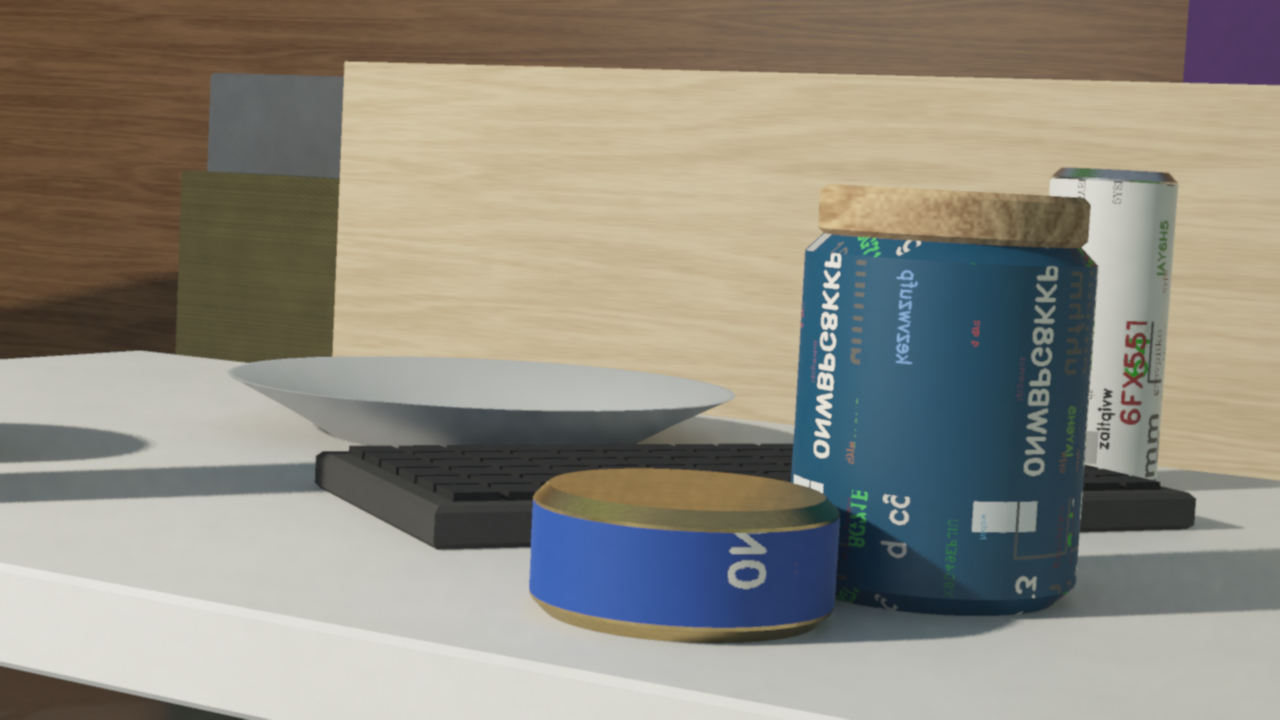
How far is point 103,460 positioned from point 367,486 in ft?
0.494

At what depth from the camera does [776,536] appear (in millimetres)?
563

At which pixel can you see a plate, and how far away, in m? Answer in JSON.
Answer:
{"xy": [478, 392], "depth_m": 1.056}

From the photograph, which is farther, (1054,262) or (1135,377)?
(1135,377)

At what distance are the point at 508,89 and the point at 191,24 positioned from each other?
228.1 cm

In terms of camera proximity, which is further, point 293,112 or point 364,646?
point 293,112

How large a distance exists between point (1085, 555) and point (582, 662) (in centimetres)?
26.1

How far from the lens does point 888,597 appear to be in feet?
2.021

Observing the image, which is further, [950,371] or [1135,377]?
[1135,377]

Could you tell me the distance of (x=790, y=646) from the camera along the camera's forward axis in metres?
0.565

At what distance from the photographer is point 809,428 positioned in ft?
2.082

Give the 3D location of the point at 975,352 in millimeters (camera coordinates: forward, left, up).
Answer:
(605, -94, 2)

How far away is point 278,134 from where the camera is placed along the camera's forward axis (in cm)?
340.2

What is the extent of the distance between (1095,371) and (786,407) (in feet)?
1.422

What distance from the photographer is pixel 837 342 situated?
2.041ft

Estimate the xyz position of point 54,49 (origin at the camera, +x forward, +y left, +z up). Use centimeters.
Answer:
(363.6, 98.9, 52.5)

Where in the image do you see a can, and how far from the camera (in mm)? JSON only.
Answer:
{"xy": [684, 555], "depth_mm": 557}

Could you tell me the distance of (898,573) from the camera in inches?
24.13

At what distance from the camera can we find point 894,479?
24.08 inches
